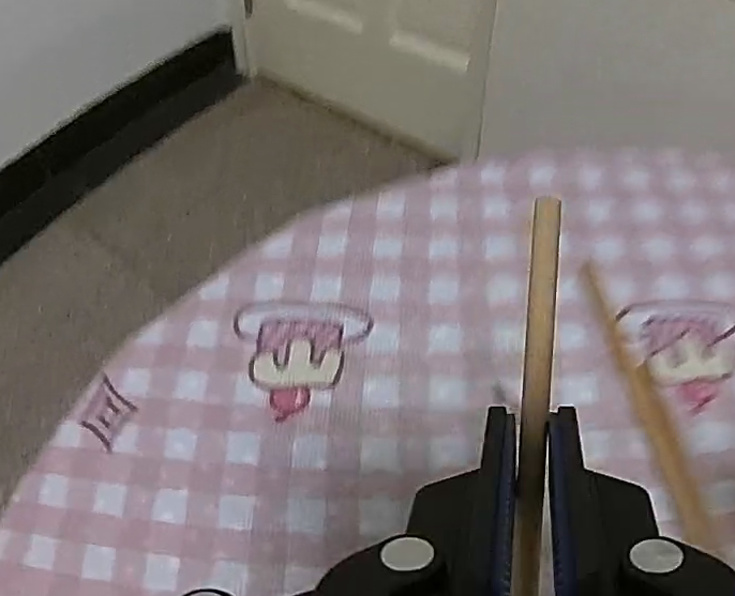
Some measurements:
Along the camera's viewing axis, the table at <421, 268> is 275mm out.
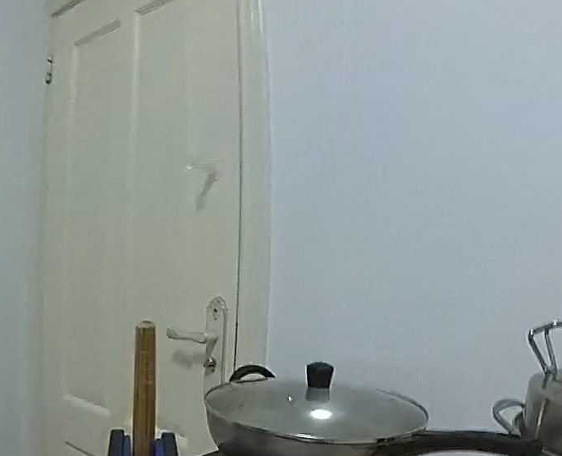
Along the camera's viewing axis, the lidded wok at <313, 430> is 558mm out.
